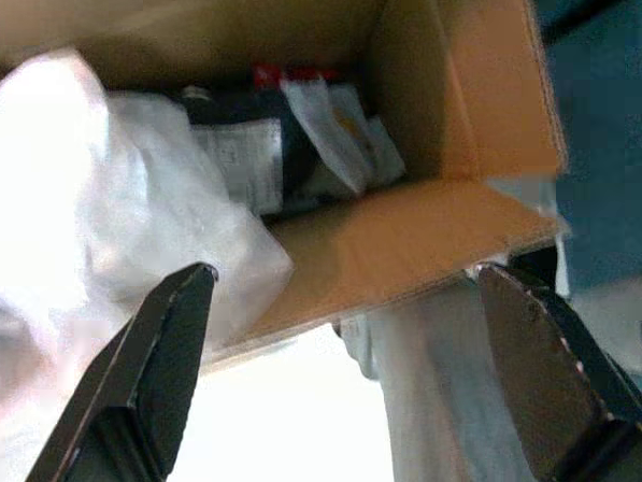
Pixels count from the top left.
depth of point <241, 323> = 20.8 centimetres
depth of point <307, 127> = 40.3 centimetres
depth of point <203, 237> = 21.7 centimetres
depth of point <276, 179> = 39.7 centimetres
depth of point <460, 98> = 31.1 centimetres
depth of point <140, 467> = 7.4 centimetres
